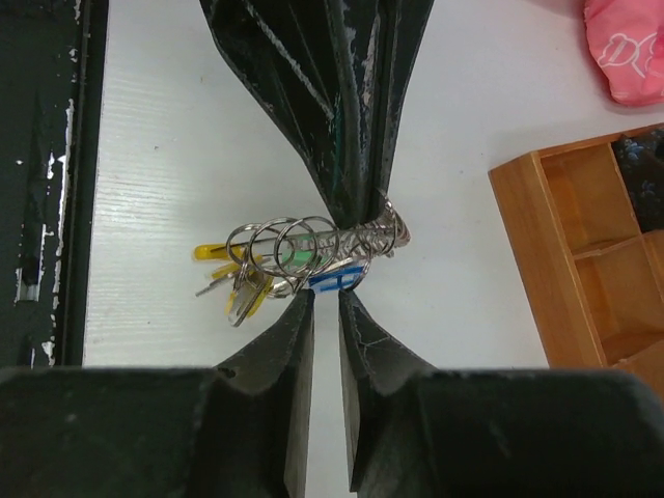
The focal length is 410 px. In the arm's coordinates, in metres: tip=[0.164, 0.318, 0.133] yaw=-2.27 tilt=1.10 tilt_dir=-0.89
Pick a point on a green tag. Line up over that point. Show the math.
Green tag: pixel (301, 255)
Spot straight below the gripper: (326, 296)
Error right in the image ≈ -0.015 m
Error up in the image ≈ 0.012 m
Image right, in the arm's axes = (cos(yaw), sin(yaw)) = (cos(-2.27), sin(-2.27)) = (-0.644, -0.765)
Image up, in the arm's axes = (-sin(yaw), cos(yaw)) = (0.765, -0.644)
Move = error right · image right + error up · image up = -0.015 · (-0.644, -0.765) + 0.012 · (0.765, -0.644) = (0.019, 0.004) m
New position = tip + move = (0.164, 0.318) + (0.019, 0.004) = (0.183, 0.322) m
Length of the move = √(0.019² + 0.004²) = 0.019 m
Lined up to begin with (within 0.02 m)? 0.019 < 0.02, so yes
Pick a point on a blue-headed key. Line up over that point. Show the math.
Blue-headed key: pixel (338, 278)
Spot straight below the gripper: (326, 296)
Error right in the image ≈ -0.002 m
Error up in the image ≈ 0.005 m
Image right, in the arm's axes = (cos(yaw), sin(yaw)) = (cos(-2.27), sin(-2.27)) = (-0.644, -0.765)
Image up, in the arm's axes = (-sin(yaw), cos(yaw)) = (0.765, -0.644)
Move = error right · image right + error up · image up = -0.002 · (-0.644, -0.765) + 0.005 · (0.765, -0.644) = (0.005, -0.002) m
New position = tip + move = (0.164, 0.318) + (0.005, -0.002) = (0.169, 0.316) m
Length of the move = √(0.005² + (-0.002)²) = 0.005 m
Lined up to begin with (within 0.02 m)? 0.005 < 0.02, so yes
